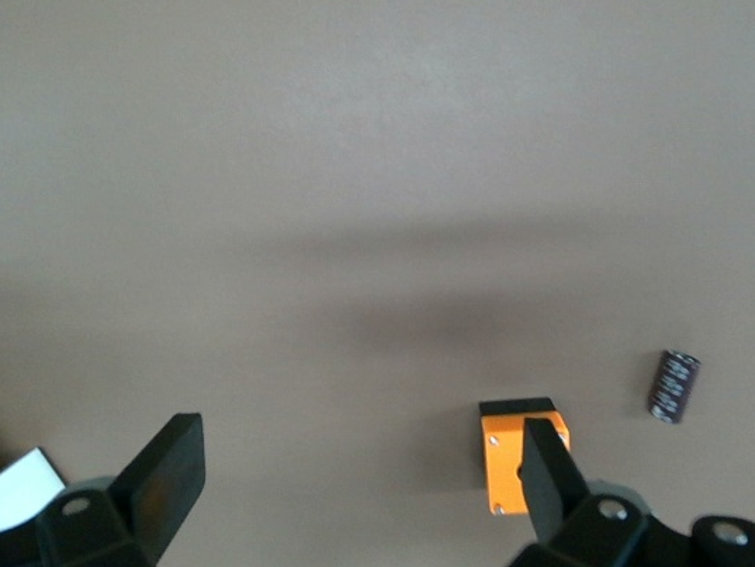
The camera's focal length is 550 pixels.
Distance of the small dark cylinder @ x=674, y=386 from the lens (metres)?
Roughly 0.499m from the viewpoint.

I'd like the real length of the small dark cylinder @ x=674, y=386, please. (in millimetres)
66mm, roughly.

